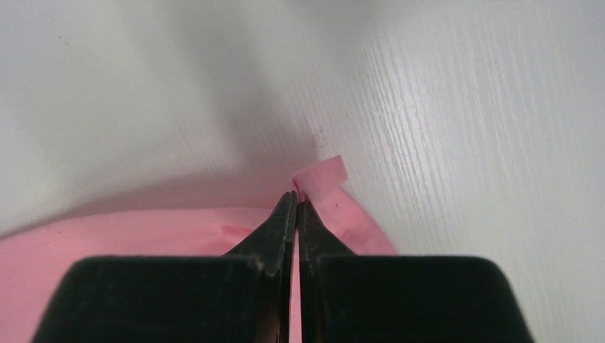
Input: Let me know whether pixel (400, 131) is farther from the camera than 120 mm.
A. Yes B. No
Output: A
Input: Compare the depth of pixel (216, 18) and pixel (546, 311); which is closer to the camera?
A. pixel (216, 18) B. pixel (546, 311)
Output: A
Input: Pixel (95, 45): more than 400 mm from the lens or not?
A. Yes B. No
Output: B
Input: Tell me how far into the scene pixel (394, 112) sits, measured from the camera.
A. 90 mm B. 64 mm C. 127 mm D. 179 mm
Output: D
Input: How far is pixel (422, 227) from me, looking through this camera?
A. 202 mm B. 45 mm C. 95 mm
Output: A
Input: What distance separates pixel (216, 18) from pixel (422, 227)?
A. 380 mm B. 81 mm C. 175 mm D. 37 mm
Output: C
Input: Determine the distance from pixel (546, 311) to pixel (400, 131).
A. 93 mm B. 179 mm
Output: B
Input: Based on this photo, what's the distance between pixel (394, 112) and pixel (95, 45)?
A. 346 mm B. 171 mm
Output: B
